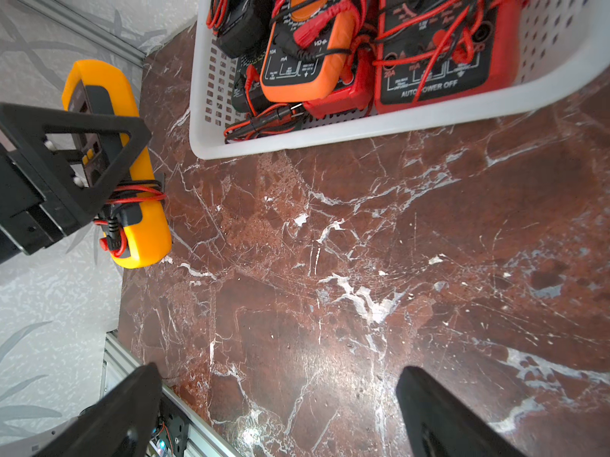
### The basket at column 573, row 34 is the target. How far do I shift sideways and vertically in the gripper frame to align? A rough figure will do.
right: 15 cm, up: 11 cm

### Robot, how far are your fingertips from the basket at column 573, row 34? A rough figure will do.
22 cm

